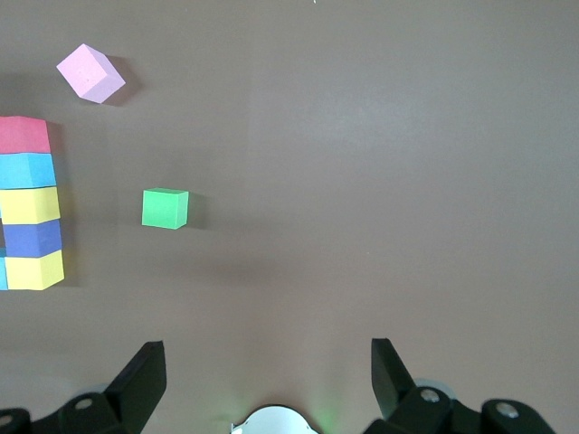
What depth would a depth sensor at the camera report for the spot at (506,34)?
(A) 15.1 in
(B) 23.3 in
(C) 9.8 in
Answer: (B)
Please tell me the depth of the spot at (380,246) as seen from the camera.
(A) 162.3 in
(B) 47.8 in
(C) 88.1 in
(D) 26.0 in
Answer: (D)
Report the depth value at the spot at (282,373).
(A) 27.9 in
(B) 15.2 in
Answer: (A)
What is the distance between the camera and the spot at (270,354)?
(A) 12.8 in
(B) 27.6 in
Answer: (B)
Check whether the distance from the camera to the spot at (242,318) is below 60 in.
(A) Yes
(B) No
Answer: (A)
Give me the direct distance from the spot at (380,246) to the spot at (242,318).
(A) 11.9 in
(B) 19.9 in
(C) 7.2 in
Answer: (A)
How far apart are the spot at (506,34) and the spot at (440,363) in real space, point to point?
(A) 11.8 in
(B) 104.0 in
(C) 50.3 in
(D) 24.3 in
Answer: (D)
